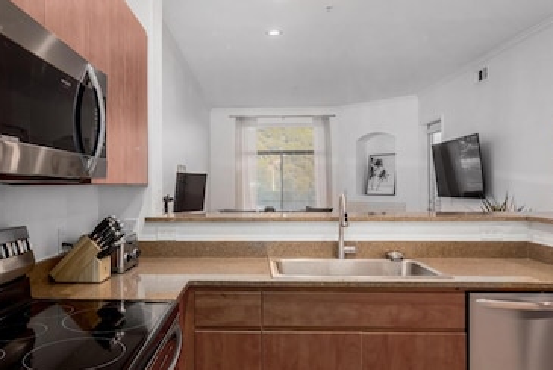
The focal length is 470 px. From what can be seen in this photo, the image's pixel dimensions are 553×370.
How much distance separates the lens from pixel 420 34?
4.68 metres

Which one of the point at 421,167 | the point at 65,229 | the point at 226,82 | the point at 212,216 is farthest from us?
the point at 421,167

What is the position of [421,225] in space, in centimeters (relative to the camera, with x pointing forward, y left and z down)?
(263, -77, 21)

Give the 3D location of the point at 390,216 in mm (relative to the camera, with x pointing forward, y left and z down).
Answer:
(2637, -603, 167)

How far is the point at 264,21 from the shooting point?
4.16m

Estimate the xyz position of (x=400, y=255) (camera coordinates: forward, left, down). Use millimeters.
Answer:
(2537, -633, 365)

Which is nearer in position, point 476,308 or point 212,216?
point 476,308

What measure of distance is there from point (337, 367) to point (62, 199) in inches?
55.3

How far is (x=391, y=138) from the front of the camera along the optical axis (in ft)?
26.9

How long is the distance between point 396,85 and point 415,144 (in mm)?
1235

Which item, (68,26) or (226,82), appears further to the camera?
(226,82)

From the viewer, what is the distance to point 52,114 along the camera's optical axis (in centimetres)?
112

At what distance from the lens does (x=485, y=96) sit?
5.60m

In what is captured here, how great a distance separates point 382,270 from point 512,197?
314 centimetres

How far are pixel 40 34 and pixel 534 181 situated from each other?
474 cm

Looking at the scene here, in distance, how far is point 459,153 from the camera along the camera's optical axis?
5.96 m

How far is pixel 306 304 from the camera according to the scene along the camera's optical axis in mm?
2051

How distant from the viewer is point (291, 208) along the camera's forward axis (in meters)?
8.69

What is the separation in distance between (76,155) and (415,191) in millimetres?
7154

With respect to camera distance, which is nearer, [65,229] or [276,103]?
[65,229]

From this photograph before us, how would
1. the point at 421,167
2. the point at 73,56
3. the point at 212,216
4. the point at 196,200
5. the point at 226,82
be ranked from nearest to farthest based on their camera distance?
1. the point at 73,56
2. the point at 212,216
3. the point at 196,200
4. the point at 226,82
5. the point at 421,167

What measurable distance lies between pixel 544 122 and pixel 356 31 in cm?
190

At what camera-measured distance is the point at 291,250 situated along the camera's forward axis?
2.58 meters
